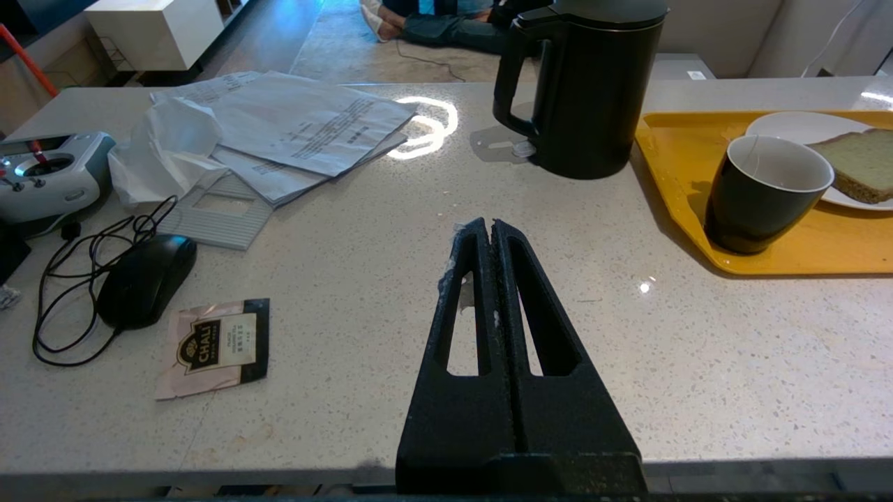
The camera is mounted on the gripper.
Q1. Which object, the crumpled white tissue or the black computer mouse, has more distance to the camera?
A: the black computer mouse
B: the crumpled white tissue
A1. B

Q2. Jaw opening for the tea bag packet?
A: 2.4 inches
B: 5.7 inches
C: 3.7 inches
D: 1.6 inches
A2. C

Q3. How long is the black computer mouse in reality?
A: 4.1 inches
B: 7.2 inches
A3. A

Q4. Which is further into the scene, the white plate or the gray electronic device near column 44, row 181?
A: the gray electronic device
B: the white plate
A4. B

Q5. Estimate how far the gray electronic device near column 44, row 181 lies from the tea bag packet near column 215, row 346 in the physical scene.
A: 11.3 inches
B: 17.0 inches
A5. A

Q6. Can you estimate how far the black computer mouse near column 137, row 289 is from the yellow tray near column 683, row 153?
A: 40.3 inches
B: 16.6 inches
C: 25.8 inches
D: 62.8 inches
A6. C

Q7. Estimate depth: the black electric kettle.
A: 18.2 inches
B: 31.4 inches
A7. A

